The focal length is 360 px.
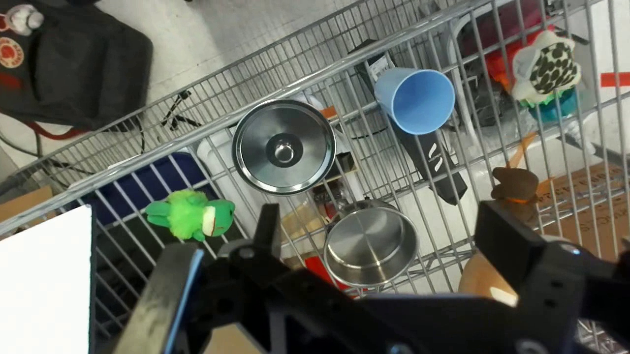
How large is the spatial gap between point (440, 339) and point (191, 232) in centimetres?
25.0

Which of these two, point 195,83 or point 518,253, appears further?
point 195,83

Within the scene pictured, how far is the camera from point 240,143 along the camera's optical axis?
31.3 cm

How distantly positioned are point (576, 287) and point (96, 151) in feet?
3.757

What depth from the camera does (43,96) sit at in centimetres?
82.0

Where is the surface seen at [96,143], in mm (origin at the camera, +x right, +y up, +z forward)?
(-604, 94, 998)

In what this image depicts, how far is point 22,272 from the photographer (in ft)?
1.136

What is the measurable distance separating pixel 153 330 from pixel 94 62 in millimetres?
932

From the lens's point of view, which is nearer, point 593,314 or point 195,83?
point 593,314

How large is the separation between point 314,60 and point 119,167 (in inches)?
26.32

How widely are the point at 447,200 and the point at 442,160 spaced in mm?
148

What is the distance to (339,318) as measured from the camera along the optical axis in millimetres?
78

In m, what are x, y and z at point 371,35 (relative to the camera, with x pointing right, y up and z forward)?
(0.140, 0.353, 0.894)

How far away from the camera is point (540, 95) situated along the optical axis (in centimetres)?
30.9

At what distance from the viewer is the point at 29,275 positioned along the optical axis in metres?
0.343

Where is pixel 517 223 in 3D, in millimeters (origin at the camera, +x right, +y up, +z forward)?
(76, -17, 136)

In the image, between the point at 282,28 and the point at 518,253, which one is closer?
the point at 518,253

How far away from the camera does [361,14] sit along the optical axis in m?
0.874

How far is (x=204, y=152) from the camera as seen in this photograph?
30.10 inches

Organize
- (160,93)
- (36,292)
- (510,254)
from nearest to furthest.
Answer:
(510,254) → (36,292) → (160,93)

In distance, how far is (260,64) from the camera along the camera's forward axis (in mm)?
928

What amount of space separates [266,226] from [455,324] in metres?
0.068

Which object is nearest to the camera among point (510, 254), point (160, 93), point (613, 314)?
point (613, 314)
